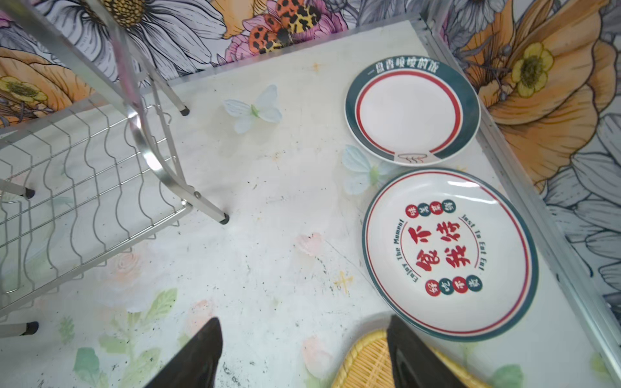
<question>How far am I from the red-lettered plate near x=450, y=251, measured at the fingertips?
A) 0.41m
B) 0.13m
C) 0.19m
D) 0.28m</question>
<answer>D</answer>
<question>Identify whether the teal-rimmed plate near x=413, y=110 is left or right of the gripper in the image.
A) left
B) right</question>
<answer>B</answer>
<question>What translation, sideways and vertical only, points the jaws at the yellow woven plate near x=366, y=362?
A) 0.07m to the left, 0.17m down
B) 0.07m to the right, 0.17m up
C) 0.07m to the right, 0.17m down
D) 0.07m to the left, 0.17m up</question>
<answer>C</answer>
<question>In gripper-forward terms, how far away is the yellow woven plate near x=366, y=362 from the tips?
A) 0.06m
B) 0.08m</question>
<answer>B</answer>
<question>How much more must the gripper move forward for its fingers to be level with the teal-rimmed plate near x=413, y=110?
A) 0.05m
B) 0.33m
C) 0.09m
D) 0.18m</question>
<answer>B</answer>
<question>What vertical correction in the tool frame aligns the tool tip with the teal-rimmed plate near x=413, y=110?
A) 0.05m down
B) 0.05m up</question>
<answer>B</answer>
